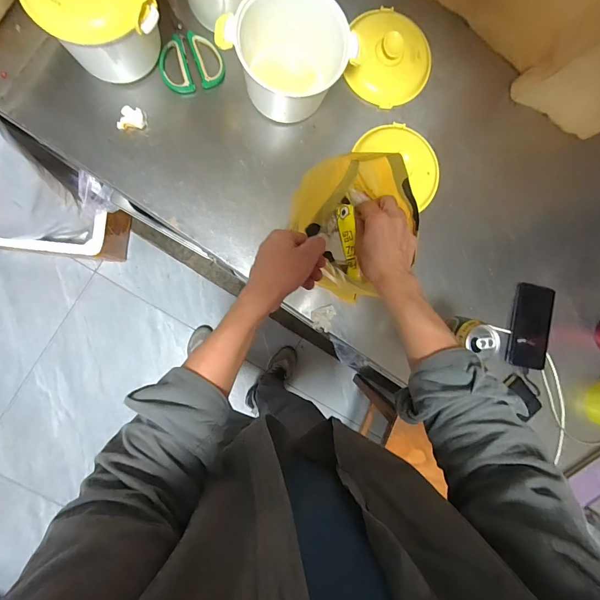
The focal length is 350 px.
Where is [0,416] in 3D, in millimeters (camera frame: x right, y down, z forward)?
(-1123, 437, 1266)

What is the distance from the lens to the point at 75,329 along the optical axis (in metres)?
1.269

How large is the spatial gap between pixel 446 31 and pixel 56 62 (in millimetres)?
707

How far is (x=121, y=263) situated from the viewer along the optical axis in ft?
4.268

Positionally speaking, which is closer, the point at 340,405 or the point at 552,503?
the point at 552,503

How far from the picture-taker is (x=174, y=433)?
31.3 centimetres

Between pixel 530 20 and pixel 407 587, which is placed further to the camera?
pixel 530 20

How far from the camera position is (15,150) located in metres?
0.819

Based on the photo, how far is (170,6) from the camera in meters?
0.595

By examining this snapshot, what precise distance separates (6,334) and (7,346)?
49 mm

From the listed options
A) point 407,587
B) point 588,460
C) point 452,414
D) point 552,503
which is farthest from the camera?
point 588,460

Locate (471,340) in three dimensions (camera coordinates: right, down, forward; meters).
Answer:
(0.244, 0.057, 0.500)

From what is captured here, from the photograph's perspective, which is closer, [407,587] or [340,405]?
[407,587]

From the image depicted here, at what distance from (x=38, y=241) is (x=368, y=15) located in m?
1.075

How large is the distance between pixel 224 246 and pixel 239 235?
3.4 cm

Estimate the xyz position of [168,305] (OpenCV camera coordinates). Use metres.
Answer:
(-0.504, 0.021, 1.308)

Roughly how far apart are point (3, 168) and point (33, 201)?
113mm

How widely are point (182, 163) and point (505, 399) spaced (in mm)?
589

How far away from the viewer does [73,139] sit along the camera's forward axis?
0.583 meters

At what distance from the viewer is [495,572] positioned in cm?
22.8

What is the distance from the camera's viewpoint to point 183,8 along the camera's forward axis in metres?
0.598

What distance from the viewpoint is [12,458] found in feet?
4.222

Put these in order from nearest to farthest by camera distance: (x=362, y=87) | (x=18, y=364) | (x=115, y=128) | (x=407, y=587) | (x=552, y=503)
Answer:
(x=407, y=587) → (x=552, y=503) → (x=115, y=128) → (x=362, y=87) → (x=18, y=364)
